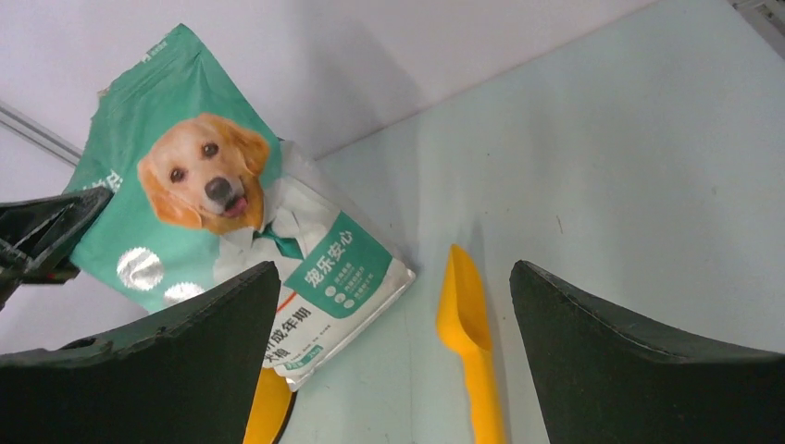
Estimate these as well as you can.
What distance is the scoop from the robot's fingertips? Answer in a sentence. -> From the fingertips, the distance to the scoop comes to 24.9 centimetres.
Determine the left-right offset of the bag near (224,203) from the fingertips. Answer in a sentence. -> The TCP must translate sideways to align with the bag, by 14.8 centimetres to the left.
Work out how far the bag is from the camera's viewpoint. Answer in a sentence. -> The depth of the bag is 34.3 centimetres.
